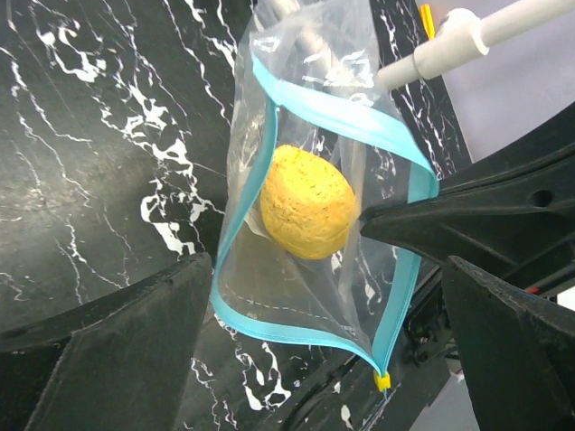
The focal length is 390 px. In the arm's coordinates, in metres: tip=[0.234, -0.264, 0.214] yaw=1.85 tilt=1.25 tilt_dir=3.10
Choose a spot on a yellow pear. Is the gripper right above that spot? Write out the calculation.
Yellow pear: at (307, 201)
Spot straight below the gripper: (146, 288)
Gap right in the picture ~ 0.066 m
Gap up in the picture ~ 0.058 m
Picture right, in the arm's axes = (cos(yaw), sin(yaw)) = (cos(1.85), sin(1.85)) = (-0.276, 0.961)
Picture up, in the arm's axes = (-sin(yaw), cos(yaw)) = (-0.961, -0.276)
Move = gap right * picture right + gap up * picture up = 0.066 * (-0.276, 0.961) + 0.058 * (-0.961, -0.276) = (-0.074, 0.047) m
Goal = tip + move = (0.234, -0.264) + (-0.074, 0.047) = (0.160, -0.217) m
Length of the move = sqrt((-0.074)**2 + 0.047**2) = 0.088 m
Lined up (within 0.02 m)? 0.088 >= 0.02, so no
